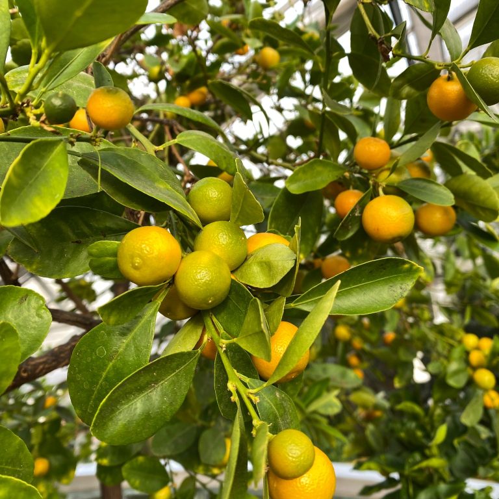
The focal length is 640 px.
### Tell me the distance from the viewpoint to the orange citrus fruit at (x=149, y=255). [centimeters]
32.3 cm

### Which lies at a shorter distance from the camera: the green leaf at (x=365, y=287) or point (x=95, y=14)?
point (x=95, y=14)

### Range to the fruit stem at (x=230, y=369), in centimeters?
34.8 cm

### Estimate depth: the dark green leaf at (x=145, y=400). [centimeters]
33.5 cm

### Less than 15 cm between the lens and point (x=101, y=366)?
no

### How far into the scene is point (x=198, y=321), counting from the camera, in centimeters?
37.3 cm

